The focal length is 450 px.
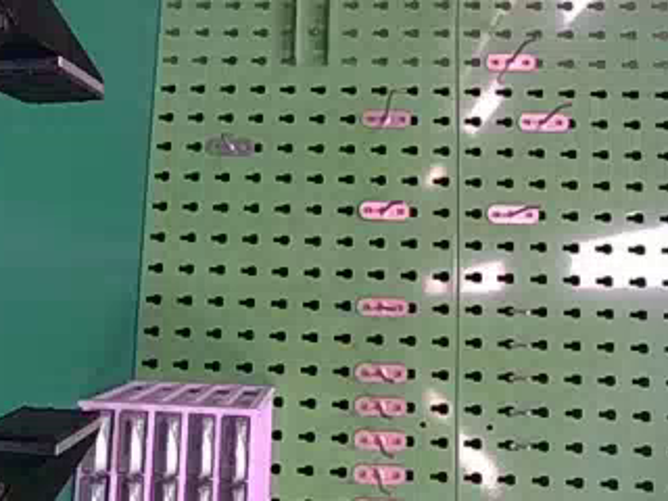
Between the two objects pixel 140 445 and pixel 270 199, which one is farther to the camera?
pixel 270 199

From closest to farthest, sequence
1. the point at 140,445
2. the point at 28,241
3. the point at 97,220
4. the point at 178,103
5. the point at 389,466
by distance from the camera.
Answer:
1. the point at 28,241
2. the point at 140,445
3. the point at 97,220
4. the point at 389,466
5. the point at 178,103

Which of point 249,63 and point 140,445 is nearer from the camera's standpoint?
point 140,445

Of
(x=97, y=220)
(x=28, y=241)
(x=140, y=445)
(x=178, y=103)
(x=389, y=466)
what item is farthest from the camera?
(x=178, y=103)

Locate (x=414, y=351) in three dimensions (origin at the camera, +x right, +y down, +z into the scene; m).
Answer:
(0.121, 0.153, 0.687)

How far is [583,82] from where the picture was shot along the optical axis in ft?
2.415

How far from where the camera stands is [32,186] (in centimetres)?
43.8

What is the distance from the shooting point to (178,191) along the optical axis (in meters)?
0.709

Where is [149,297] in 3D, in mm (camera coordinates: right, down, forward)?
(-292, 74, 696)

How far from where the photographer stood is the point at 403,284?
698mm

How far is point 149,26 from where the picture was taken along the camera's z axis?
2.309 ft

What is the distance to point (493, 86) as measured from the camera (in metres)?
0.734

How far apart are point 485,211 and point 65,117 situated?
58.6 centimetres

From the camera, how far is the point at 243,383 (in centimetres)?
68.0

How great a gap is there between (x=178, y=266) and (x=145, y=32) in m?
0.369

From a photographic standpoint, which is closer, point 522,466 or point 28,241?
point 28,241

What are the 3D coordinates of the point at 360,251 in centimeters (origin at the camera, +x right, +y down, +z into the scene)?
(3.9, 0.2, 70.2)

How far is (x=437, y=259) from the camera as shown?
2.306ft

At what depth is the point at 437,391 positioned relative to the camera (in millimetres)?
682

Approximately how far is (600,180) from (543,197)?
3.63 inches

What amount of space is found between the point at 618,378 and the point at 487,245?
275 mm

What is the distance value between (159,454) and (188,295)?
0.803 feet

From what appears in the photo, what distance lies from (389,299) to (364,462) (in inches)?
9.65
